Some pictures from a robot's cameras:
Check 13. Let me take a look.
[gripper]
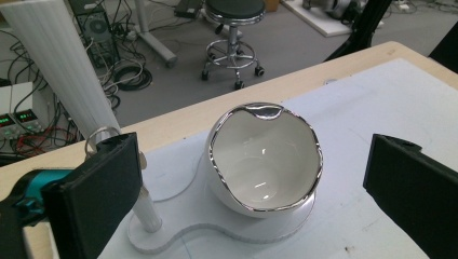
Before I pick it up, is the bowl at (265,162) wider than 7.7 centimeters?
Yes
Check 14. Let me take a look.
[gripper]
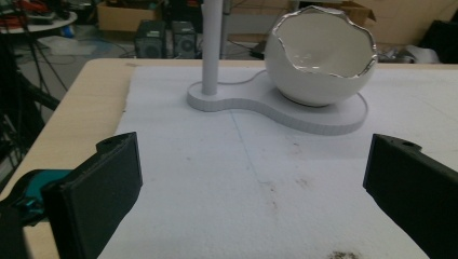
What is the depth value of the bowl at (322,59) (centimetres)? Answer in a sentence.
The bowl at (322,59) lies at roughly 34.7 centimeters from the camera.
